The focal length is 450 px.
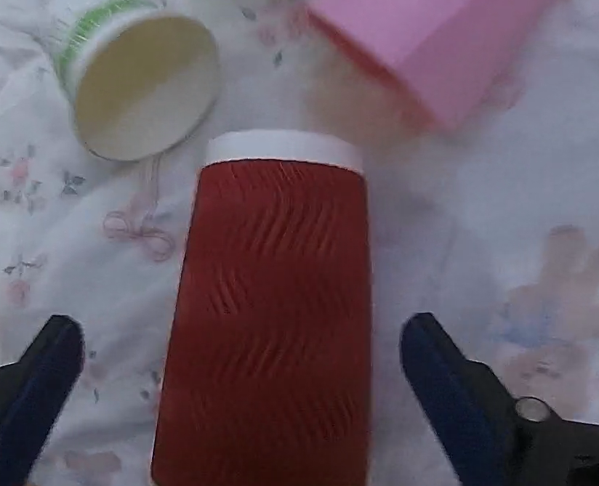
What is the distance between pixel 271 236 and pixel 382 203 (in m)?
0.063

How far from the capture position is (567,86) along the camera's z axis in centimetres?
13.9

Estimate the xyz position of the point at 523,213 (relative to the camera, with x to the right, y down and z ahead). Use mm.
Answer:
(84, -9, 152)

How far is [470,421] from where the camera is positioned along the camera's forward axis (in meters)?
0.082

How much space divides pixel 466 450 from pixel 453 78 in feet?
0.317

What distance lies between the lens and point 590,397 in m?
0.141

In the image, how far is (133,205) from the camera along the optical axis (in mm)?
219

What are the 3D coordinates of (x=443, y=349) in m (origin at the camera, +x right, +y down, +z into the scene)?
(0.034, 0.025, 0.101)

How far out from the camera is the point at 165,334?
216 millimetres

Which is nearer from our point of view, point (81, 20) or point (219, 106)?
point (81, 20)

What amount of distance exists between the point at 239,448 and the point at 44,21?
0.202 m

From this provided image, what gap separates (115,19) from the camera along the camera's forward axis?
14.2 centimetres

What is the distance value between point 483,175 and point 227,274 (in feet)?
0.328

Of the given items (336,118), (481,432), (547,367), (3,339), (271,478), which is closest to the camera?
(481,432)

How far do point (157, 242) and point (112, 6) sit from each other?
115mm

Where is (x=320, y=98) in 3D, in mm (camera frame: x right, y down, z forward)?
(10, -60, 180)

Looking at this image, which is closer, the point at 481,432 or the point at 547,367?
the point at 481,432

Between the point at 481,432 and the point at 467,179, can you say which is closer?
the point at 481,432

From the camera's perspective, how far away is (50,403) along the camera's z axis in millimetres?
87

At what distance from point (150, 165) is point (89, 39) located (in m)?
0.083

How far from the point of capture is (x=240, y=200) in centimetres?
13.3

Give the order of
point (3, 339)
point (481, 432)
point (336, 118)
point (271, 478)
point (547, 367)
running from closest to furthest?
1. point (481, 432)
2. point (271, 478)
3. point (547, 367)
4. point (336, 118)
5. point (3, 339)

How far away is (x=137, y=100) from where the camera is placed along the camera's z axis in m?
0.176
